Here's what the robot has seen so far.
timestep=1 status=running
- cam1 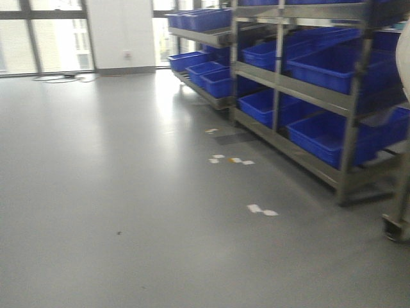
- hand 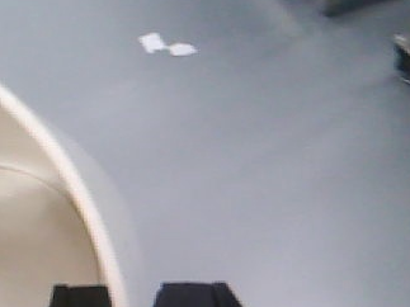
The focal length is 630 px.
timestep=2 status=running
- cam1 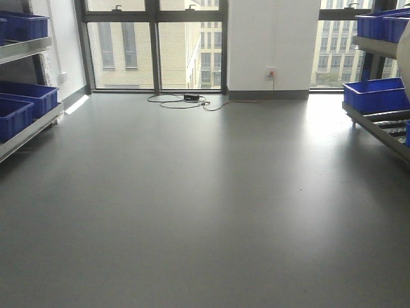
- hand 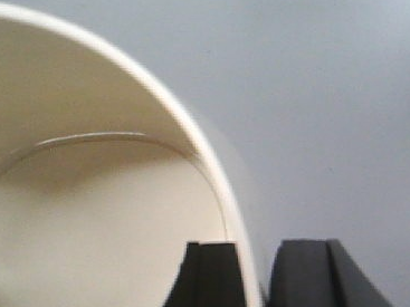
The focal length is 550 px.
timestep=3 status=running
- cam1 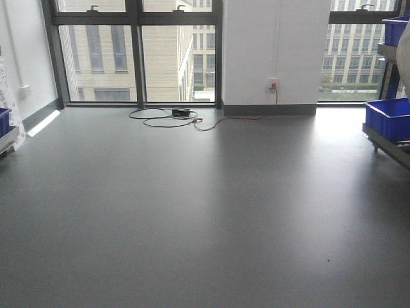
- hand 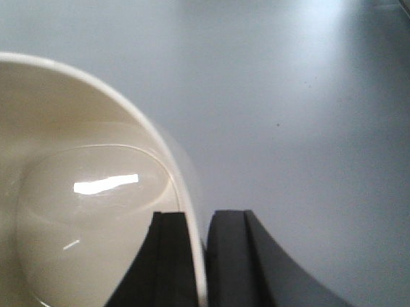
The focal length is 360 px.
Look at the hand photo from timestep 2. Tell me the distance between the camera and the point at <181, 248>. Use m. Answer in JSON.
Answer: {"result_m": 0.18}
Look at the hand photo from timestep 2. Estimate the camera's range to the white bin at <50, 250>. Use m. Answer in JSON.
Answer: {"result_m": 0.18}
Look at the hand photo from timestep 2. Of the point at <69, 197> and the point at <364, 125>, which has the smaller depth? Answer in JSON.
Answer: {"result": "point at <69, 197>"}
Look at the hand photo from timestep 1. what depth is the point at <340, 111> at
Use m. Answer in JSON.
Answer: {"result_m": 1.42}
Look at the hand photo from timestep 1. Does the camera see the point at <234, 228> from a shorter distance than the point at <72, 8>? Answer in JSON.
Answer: {"result": true}
